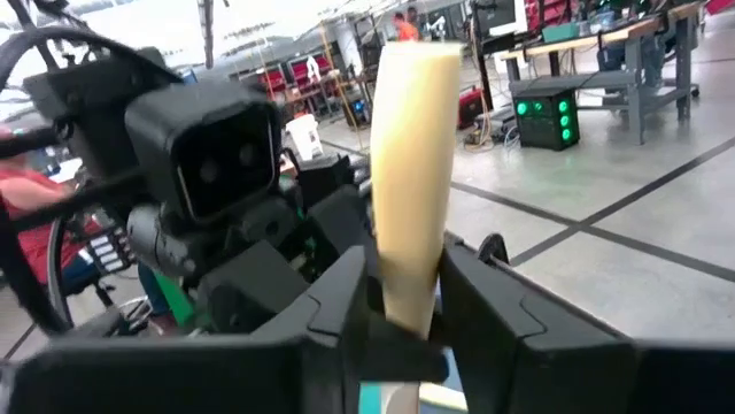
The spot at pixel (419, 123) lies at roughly 8.7 cm from the camera.
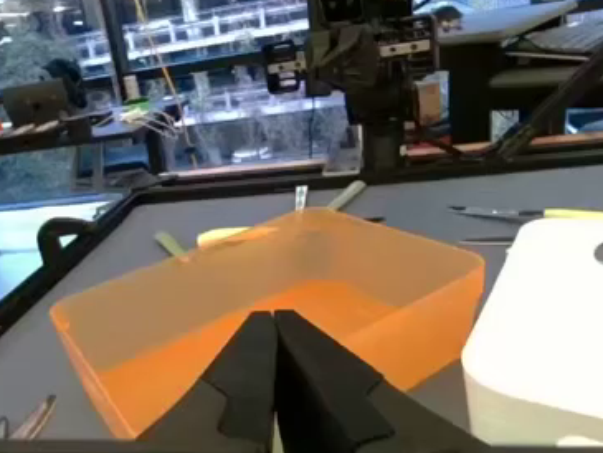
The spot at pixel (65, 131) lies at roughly 209.1 cm from the camera.
